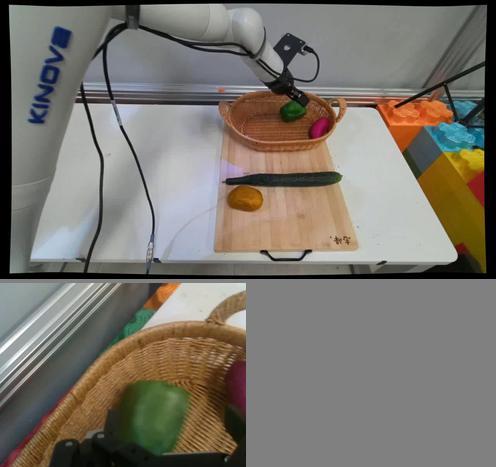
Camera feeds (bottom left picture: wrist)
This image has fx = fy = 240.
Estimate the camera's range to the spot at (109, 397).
around 30.2 cm
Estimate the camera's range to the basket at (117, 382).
around 30.5 cm
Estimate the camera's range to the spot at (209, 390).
around 30.7 cm
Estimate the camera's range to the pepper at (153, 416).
around 21.8 cm
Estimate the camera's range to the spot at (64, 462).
around 10.8 cm
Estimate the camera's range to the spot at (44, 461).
around 26.1 cm
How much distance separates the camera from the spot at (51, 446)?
around 26.5 cm
